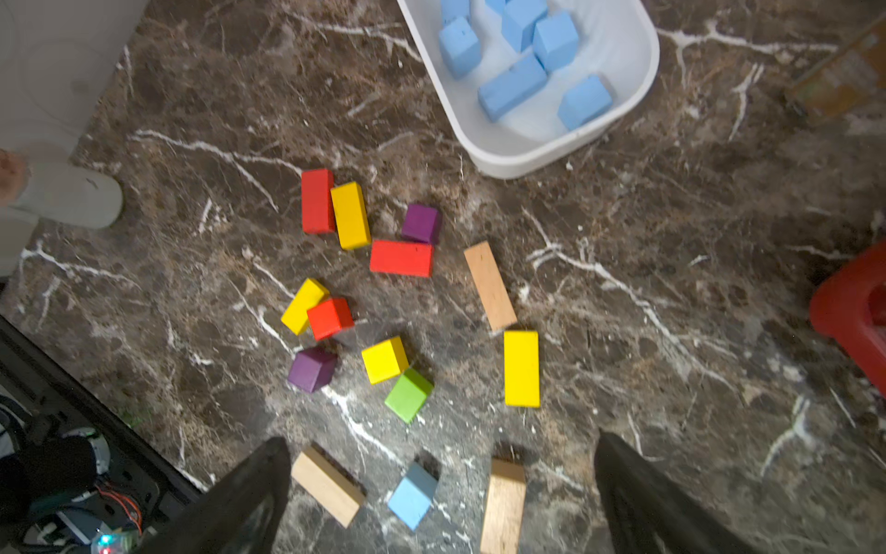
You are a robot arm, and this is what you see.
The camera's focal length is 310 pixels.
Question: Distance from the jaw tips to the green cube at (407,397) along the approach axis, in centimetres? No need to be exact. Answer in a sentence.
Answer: Projected onto the approach axis, the distance from the fingertips to the green cube at (407,397) comes to 14 centimetres.

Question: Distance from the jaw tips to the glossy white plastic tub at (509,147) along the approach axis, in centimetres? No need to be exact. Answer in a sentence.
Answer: Projected onto the approach axis, the distance from the fingertips to the glossy white plastic tub at (509,147) comes to 26 centimetres.

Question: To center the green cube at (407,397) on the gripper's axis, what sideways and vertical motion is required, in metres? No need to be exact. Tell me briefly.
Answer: Move the gripper 0.03 metres left and 0.13 metres down.

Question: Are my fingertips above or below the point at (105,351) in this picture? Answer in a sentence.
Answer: In the picture, the fingertips are below the point at (105,351).

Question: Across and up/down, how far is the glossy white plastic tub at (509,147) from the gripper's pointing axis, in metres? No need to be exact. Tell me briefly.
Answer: Move 0.06 metres right and 0.06 metres up.

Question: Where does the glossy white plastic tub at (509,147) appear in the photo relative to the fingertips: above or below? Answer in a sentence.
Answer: The glossy white plastic tub at (509,147) appears above the fingertips in the photo.

